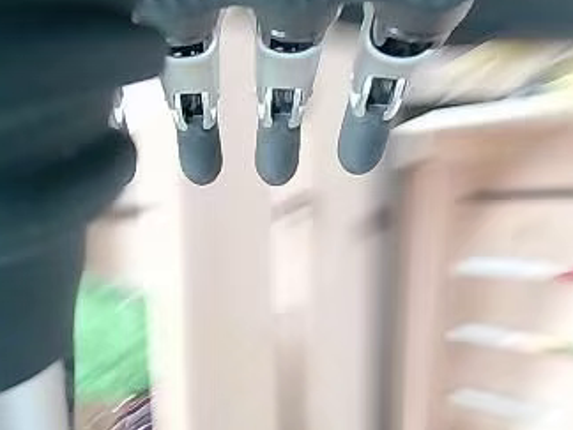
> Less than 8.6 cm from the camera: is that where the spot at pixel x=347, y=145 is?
No.
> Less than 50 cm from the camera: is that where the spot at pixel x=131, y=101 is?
Yes.
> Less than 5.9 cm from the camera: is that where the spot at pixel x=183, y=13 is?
No.
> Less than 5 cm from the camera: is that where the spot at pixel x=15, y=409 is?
No.
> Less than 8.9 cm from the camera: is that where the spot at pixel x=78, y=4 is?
Yes.
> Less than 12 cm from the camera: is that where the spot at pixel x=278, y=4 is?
Yes.
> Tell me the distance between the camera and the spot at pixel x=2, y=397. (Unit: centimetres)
6.5 cm.
